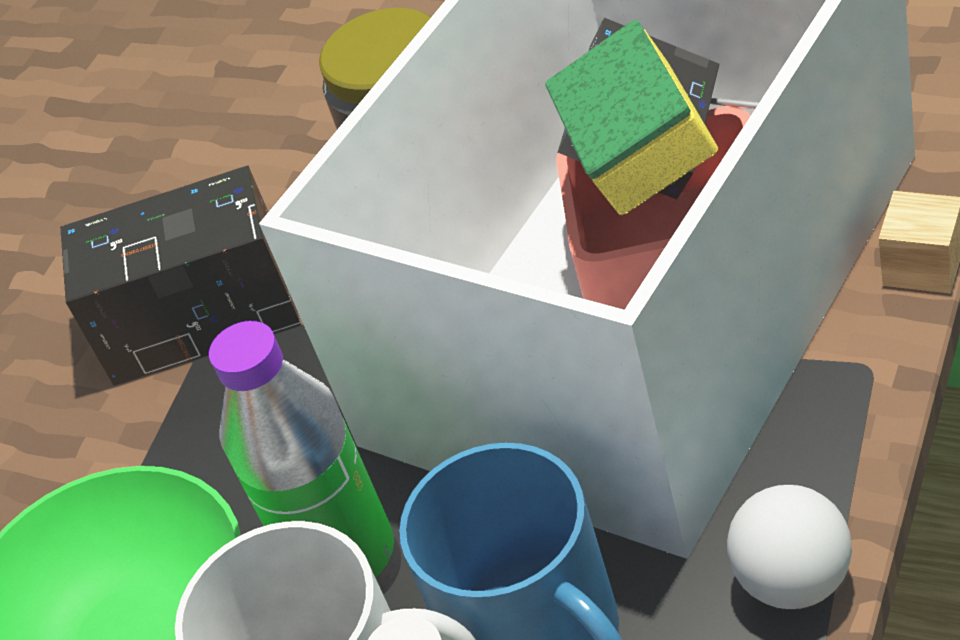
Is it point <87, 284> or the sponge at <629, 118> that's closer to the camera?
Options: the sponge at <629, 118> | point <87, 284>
the sponge at <629, 118>
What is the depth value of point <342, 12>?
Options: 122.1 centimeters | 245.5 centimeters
122.1 centimeters
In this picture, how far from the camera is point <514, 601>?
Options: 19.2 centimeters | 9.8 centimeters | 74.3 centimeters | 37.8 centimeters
74.3 centimeters
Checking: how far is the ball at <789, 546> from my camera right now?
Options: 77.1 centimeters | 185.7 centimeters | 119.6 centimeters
77.1 centimeters
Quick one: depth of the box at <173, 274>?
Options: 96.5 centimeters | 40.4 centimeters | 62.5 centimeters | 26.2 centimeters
96.5 centimeters
